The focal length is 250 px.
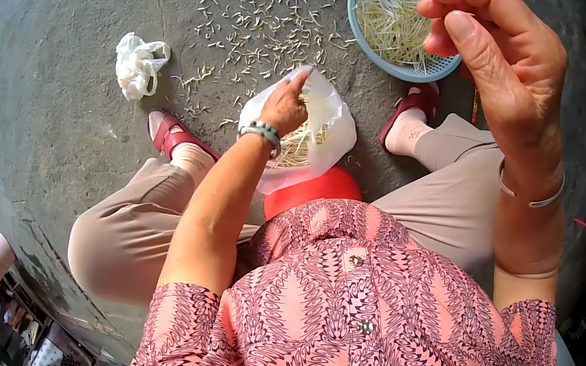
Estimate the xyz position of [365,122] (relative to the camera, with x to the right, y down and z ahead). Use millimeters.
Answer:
(183, -151, 604)

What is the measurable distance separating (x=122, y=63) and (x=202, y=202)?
1.779ft

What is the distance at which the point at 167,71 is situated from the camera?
0.545m

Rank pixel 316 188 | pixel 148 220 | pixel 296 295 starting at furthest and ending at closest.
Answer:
1. pixel 316 188
2. pixel 148 220
3. pixel 296 295

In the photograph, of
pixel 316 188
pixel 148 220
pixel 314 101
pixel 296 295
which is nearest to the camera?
pixel 296 295

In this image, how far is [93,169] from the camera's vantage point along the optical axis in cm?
67.6

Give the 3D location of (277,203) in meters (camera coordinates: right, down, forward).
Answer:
(-0.037, 0.050, 0.612)

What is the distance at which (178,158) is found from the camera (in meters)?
0.517

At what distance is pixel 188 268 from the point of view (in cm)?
21.4

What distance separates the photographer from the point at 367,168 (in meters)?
0.652

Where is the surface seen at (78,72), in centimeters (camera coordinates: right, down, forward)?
(-69.0, -35.6, 53.3)

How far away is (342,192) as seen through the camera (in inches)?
23.37

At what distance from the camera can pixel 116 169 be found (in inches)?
26.82

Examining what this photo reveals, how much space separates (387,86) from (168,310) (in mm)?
625

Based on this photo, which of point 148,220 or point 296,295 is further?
point 148,220

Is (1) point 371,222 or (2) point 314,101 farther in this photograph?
(2) point 314,101

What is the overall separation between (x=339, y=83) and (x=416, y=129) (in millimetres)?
210

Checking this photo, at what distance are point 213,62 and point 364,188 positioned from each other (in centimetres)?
51.2

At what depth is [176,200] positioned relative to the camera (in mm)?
377

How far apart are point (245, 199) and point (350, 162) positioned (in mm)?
386

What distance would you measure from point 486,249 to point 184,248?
0.377 metres

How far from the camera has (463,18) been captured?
0.278 ft

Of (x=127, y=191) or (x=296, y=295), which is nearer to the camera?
(x=296, y=295)
